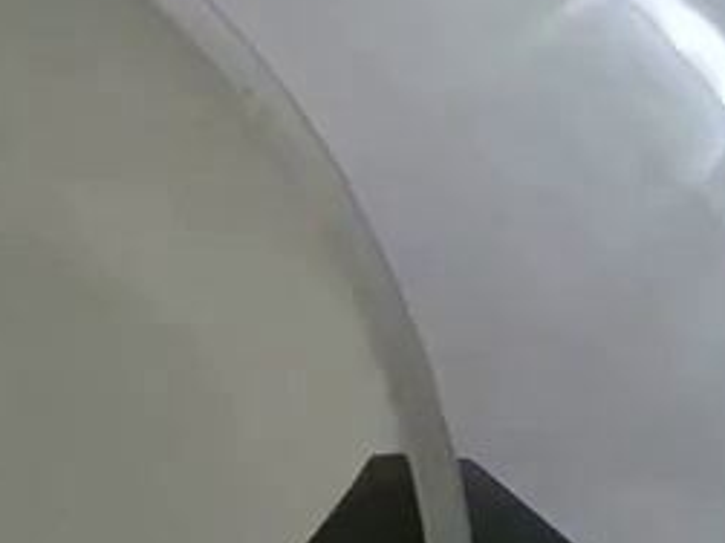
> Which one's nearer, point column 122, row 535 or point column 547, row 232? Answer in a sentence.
The nearer one is point column 122, row 535.
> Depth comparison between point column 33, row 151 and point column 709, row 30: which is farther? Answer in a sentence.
Point column 709, row 30 is farther.
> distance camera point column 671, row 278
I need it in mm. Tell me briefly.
284 millimetres or so.
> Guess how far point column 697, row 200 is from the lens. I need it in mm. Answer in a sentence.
The depth is 283 millimetres.
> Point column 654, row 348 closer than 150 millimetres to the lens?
no
